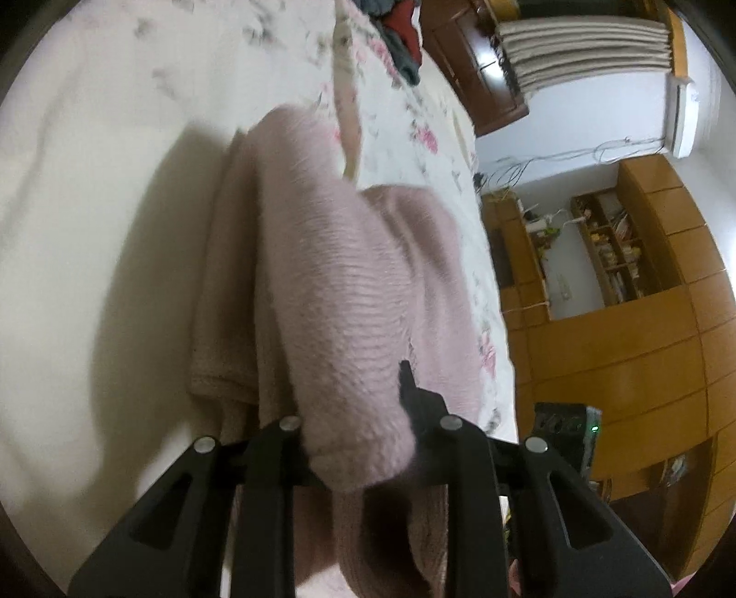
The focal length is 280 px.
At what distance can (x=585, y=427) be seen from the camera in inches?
7.65

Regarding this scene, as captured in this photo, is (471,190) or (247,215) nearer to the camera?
(247,215)

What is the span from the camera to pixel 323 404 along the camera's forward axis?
7.0 centimetres

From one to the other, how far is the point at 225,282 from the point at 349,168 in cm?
21.0

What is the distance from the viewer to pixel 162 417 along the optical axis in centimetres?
7.6

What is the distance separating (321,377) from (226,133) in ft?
0.49

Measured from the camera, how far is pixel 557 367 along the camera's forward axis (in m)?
1.44

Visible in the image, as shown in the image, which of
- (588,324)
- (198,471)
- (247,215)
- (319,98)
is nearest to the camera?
(198,471)

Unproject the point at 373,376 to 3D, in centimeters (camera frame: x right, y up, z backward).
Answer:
(0.1, -2.1, -7.6)

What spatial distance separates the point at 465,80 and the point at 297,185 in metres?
1.69

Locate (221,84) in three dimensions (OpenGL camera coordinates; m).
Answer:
(-0.100, 0.147, -0.127)

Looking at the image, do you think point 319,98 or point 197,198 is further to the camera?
point 319,98

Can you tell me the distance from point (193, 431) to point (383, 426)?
77mm

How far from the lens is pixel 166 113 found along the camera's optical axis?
90 mm

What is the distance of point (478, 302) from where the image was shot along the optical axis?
0.59 meters

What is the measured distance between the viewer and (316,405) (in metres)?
0.07

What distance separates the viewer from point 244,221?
0.376 ft
